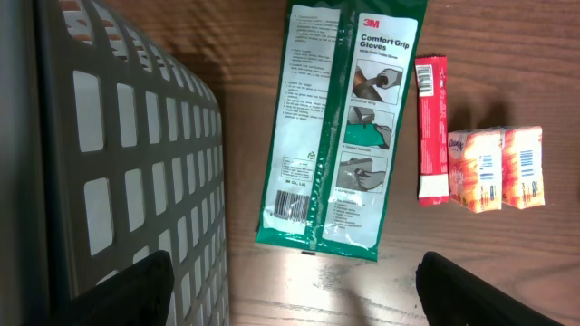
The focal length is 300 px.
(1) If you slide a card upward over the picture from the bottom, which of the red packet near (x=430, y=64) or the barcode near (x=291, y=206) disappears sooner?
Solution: The barcode.
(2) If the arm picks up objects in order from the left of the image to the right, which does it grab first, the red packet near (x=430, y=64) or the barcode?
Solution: The barcode.
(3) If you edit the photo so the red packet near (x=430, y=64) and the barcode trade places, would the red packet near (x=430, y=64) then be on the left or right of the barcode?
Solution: Left.
